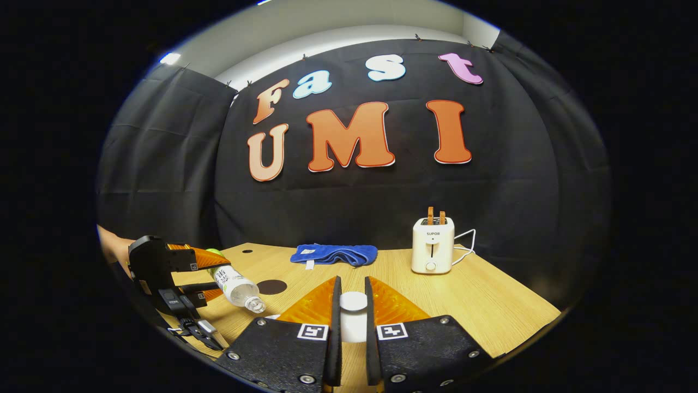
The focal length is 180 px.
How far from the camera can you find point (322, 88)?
0.691 metres

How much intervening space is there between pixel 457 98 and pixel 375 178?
20.64 inches

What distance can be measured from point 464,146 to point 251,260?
37.77 inches

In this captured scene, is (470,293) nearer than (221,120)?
Yes

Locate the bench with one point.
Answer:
(480, 300)

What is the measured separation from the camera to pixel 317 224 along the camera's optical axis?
2.312ft

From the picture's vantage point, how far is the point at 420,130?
1.783 ft

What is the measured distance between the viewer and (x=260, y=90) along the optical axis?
87.0 cm

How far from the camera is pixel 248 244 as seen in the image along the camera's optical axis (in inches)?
31.83

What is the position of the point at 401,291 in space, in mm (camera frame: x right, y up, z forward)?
(119, -239, 343)

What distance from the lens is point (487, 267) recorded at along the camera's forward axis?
0.335 meters

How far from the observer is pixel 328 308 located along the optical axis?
0.312 ft

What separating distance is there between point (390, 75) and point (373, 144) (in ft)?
1.409

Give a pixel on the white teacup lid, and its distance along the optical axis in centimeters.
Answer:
(353,305), 10.1 centimeters

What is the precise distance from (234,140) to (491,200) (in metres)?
1.397

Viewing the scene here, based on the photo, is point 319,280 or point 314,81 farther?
point 314,81

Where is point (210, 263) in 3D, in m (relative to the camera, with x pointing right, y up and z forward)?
(-0.224, -0.113, 0.191)

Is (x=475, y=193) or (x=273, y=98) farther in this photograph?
(x=273, y=98)

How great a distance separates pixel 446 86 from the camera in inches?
19.27
